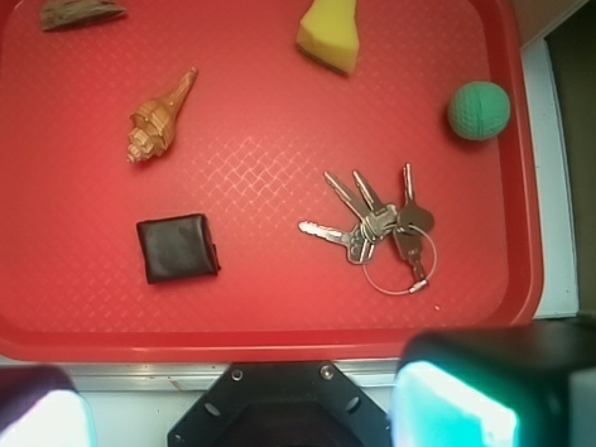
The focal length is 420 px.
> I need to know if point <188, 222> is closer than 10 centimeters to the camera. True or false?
false
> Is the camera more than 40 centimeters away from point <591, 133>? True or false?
false
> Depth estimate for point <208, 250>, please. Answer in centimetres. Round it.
From the look of it, point <208, 250> is 27 centimeters from the camera.
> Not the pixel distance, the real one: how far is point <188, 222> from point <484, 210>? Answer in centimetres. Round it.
Measured point to point, point <188, 222> and point <484, 210> are 21 centimeters apart.
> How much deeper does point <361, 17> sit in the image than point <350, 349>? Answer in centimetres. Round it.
The distance from the camera to point <361, 17> minus the distance to point <350, 349> comes out to 5 centimeters.
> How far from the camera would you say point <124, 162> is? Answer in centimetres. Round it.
The camera sees point <124, 162> at a depth of 29 centimeters.
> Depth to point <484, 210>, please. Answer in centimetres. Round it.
From the lens, point <484, 210> is about 32 centimeters away.
